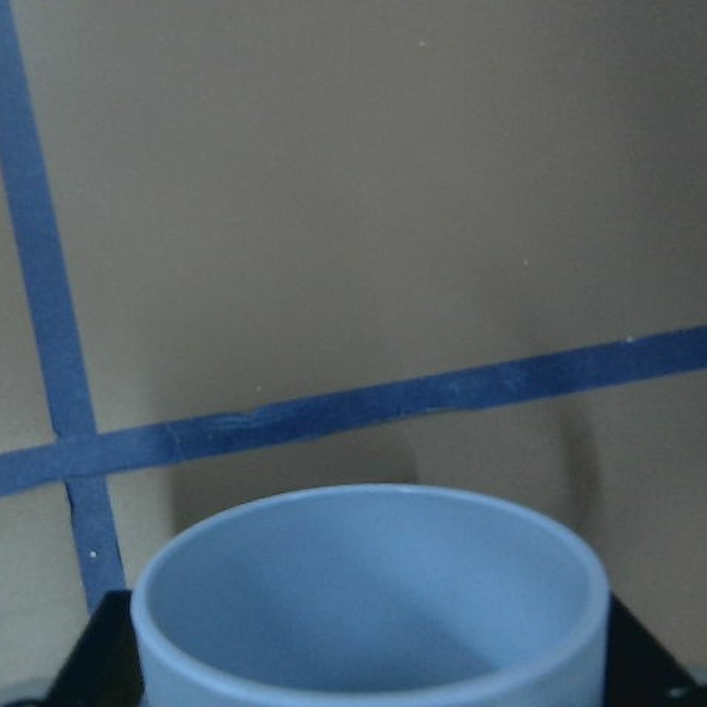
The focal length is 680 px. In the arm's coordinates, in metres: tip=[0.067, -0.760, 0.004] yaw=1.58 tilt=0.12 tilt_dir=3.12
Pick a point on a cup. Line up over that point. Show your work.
Cup: at (363, 595)
Going straight down, the gripper lands at: (349, 601)
Error right in the image ≈ 0.001 m
Error up in the image ≈ 0.006 m
Image right, in the arm's axes = (cos(yaw), sin(yaw)) = (cos(1.58), sin(1.58)) = (-0.009, 1.000)
Image up, in the arm's axes = (-sin(yaw), cos(yaw)) = (-1.000, -0.009)
Move = error right · image right + error up · image up = 0.001 · (-0.009, 1.000) + 0.006 · (-1.000, -0.009) = (-0.006, 0.001) m
Goal = tip + move = (0.067, -0.760) + (-0.006, 0.001) = (0.061, -0.759) m
Distance to move = √((-0.006)² + 0.001²) = 0.006 m
Lined up to begin with (within 0.02 m)? 0.006 < 0.02, so yes
